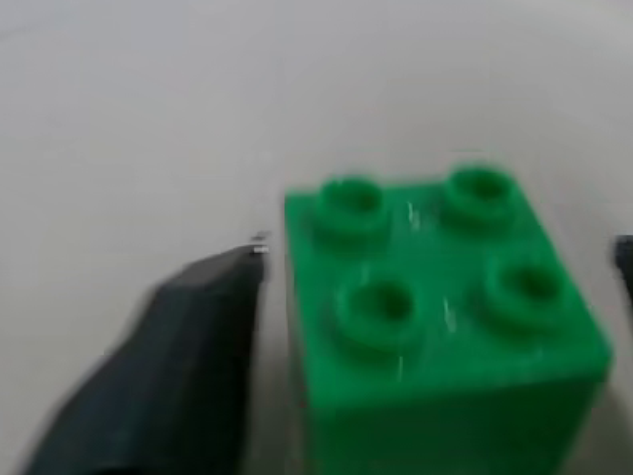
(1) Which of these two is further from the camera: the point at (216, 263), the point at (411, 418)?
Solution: the point at (216, 263)
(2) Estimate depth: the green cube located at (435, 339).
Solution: 6.9 centimeters
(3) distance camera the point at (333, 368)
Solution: 6.7 centimeters
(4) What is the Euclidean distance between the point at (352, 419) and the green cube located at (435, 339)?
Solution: 1.3 centimeters
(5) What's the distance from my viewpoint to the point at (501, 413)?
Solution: 7.0 centimeters
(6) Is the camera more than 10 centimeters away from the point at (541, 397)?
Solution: no
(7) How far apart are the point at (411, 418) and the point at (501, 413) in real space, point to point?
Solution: 1.1 centimeters
